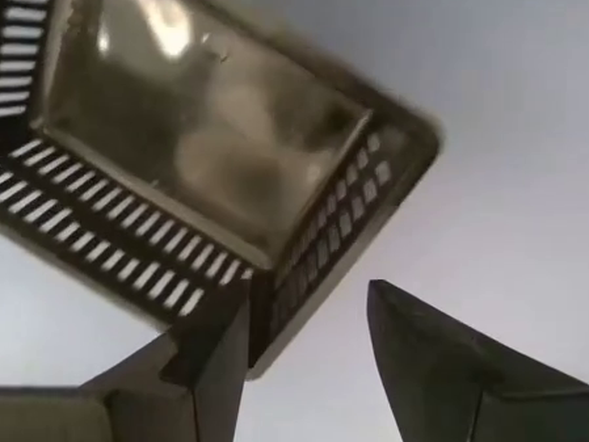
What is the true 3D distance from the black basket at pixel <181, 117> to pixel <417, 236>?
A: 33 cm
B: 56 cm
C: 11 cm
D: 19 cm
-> C
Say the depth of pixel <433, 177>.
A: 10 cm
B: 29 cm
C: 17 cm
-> C
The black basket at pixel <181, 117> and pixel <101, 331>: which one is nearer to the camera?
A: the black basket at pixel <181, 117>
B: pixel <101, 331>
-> A
